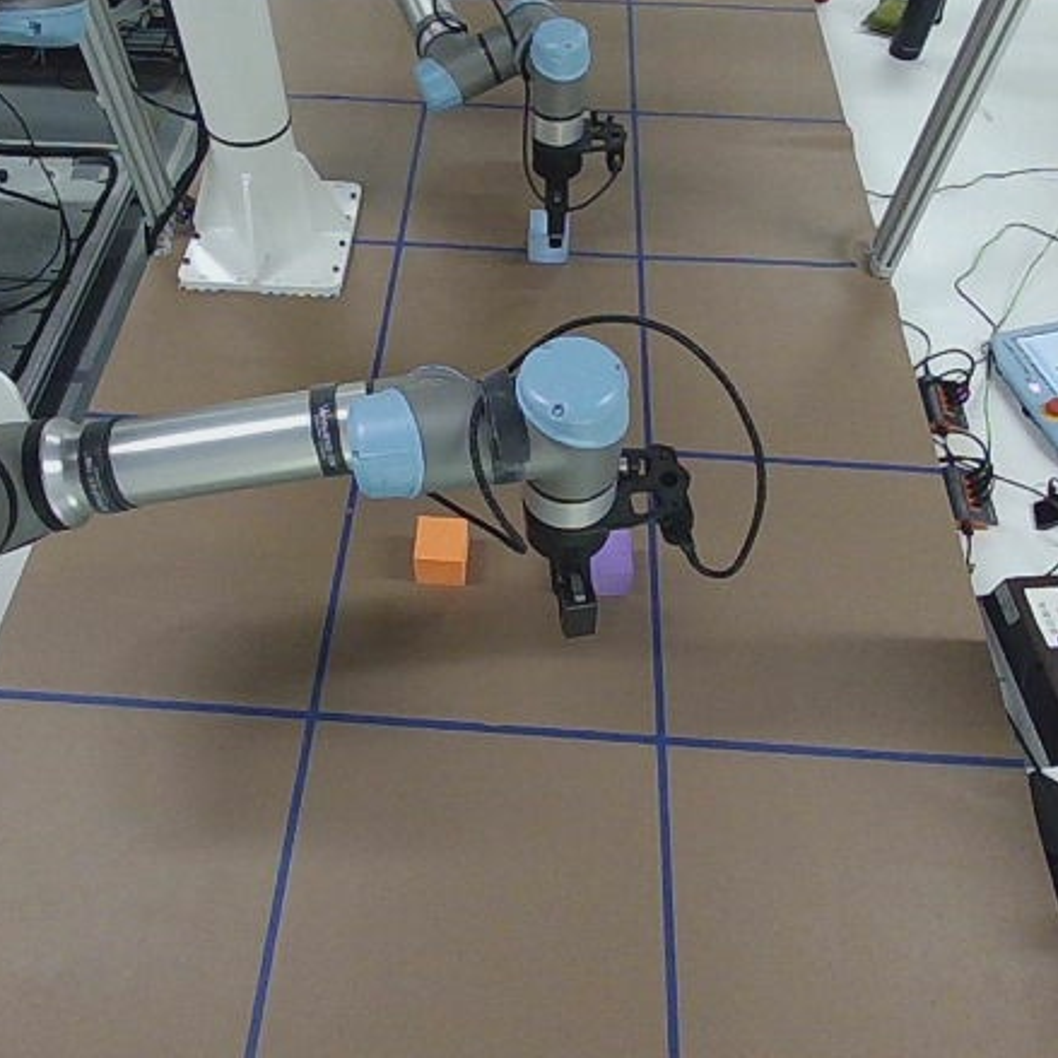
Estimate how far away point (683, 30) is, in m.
1.87
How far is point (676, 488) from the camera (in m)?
0.72
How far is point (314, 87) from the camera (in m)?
1.73
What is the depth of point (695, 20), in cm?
189.2
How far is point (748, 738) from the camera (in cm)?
100.6
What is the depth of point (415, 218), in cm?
151.8
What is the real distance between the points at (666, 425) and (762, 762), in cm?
47.5
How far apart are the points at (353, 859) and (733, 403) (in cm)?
78.8
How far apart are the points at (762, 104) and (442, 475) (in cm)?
143.1
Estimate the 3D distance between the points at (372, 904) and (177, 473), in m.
0.50
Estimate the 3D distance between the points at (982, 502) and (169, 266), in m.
1.29
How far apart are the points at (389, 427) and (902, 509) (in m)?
0.86
